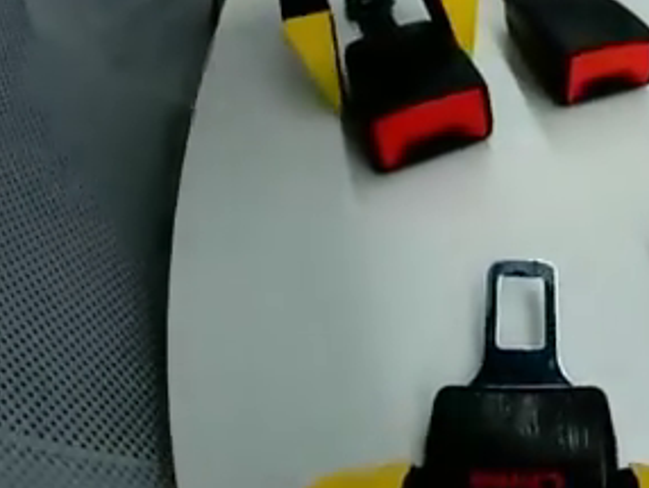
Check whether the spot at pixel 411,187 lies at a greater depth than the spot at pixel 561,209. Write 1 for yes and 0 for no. 1
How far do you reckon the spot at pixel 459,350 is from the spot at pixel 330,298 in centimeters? 5.4
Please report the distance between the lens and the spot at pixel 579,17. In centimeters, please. 17.9
